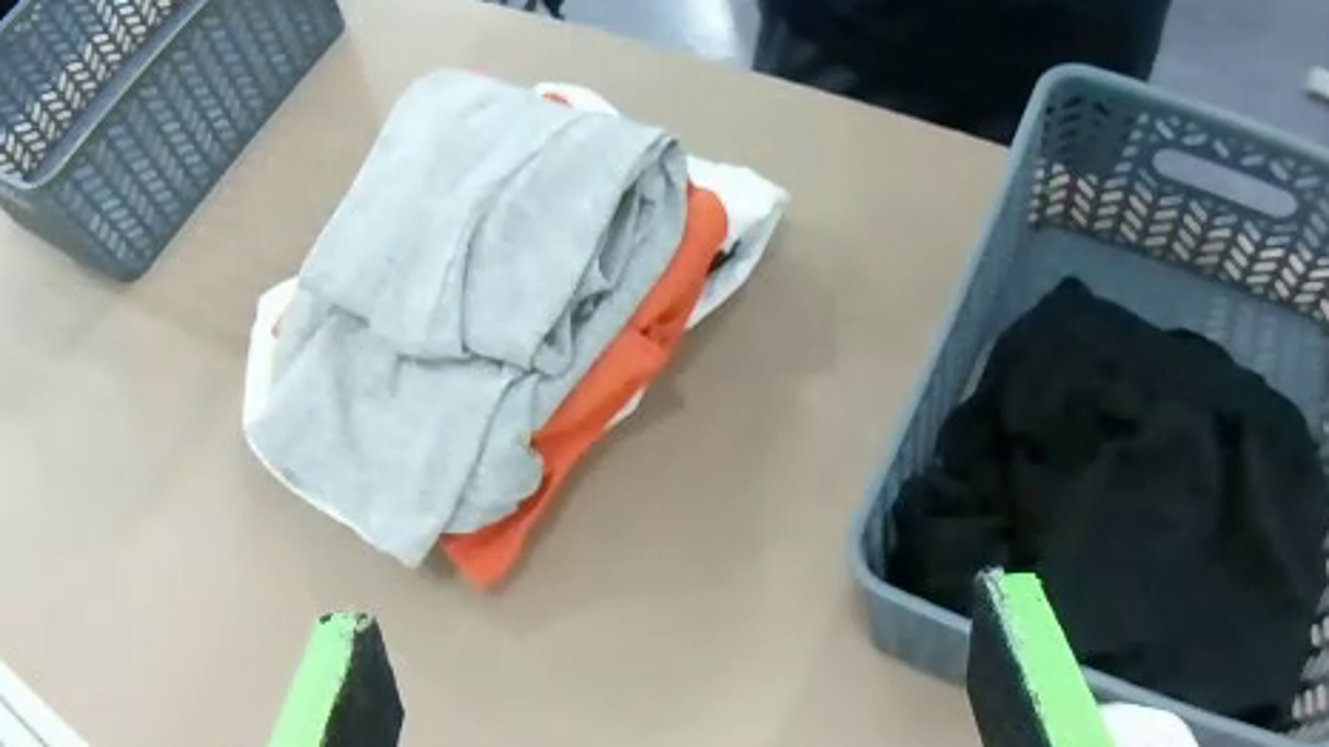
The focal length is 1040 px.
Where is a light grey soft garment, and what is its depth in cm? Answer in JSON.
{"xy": [503, 235], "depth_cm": 49.1}
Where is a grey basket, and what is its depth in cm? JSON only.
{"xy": [109, 143], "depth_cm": 59.1}
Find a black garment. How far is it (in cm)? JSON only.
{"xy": [1122, 463], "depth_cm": 46.3}
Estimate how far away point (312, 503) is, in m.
0.54
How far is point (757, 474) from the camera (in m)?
0.55
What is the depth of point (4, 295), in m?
0.68
